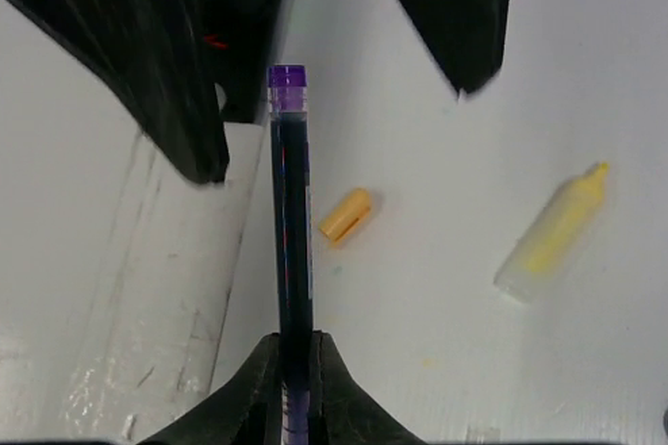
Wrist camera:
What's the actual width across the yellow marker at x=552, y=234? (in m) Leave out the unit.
0.03

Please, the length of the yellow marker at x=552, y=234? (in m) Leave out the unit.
0.10

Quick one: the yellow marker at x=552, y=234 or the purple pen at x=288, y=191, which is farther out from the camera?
yellow marker

